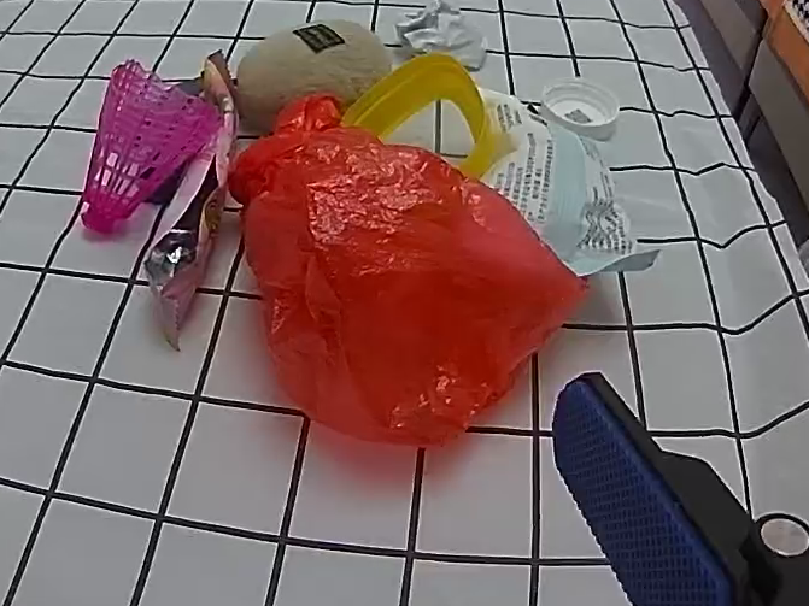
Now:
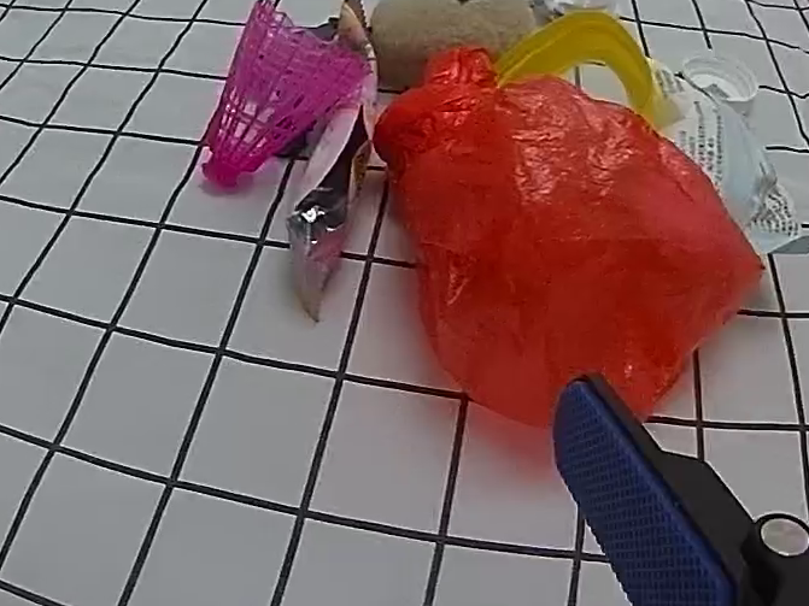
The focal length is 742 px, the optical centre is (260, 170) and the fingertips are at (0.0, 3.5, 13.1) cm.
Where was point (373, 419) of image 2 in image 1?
[225, 436]
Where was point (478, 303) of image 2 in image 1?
[295, 332]
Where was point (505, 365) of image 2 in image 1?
[328, 386]
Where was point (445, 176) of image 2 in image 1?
[265, 221]
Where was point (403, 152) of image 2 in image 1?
[247, 197]
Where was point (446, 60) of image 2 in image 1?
[296, 109]
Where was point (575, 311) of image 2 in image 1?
[378, 337]
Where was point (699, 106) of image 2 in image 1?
[533, 137]
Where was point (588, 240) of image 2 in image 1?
[379, 273]
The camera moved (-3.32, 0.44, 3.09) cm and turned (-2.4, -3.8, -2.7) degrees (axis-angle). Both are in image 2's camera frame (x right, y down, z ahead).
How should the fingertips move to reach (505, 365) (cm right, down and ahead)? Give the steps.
Match in image 1: (328, 386)
Lens distortion: too large to triangulate
Depth by eye: about 17.9 cm
Right of the camera: about 6.3 cm
Down from the camera: about 5.0 cm
Offset = (right, down, depth) - fingertips = (6.3, 5.0, 17.9) - (0.0, 3.5, 13.1) = (6.3, 1.5, 4.8) cm
Between the fingers? no
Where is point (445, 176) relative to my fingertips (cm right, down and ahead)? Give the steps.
Match in image 1: (265, 221)
Lens distortion: small
Without the rotation = (265, 221) rotated by (2.4, 3.8, 2.7) degrees = (313, 191)
Shift in x = 313 - 445 = -132 px
Pixels from centre = 313 - 260 = 53 px
Depth = (focal length * move right - pixels from centre * move ahead) / shift = (742 * (-3.32) - 53 * 3.09) / (-132) = (-2463.44 - 163.77) / (-132) = -2627.21 / (-132) = 19.9 cm
Right of the camera: about 5.1 cm
Down from the camera: about 0.2 cm
Offset = (right, down, depth) - fingertips = (5.1, 0.2, 19.9) - (0.0, 3.5, 13.1) = (5.1, -3.3, 6.8) cm
Between the fingers? no
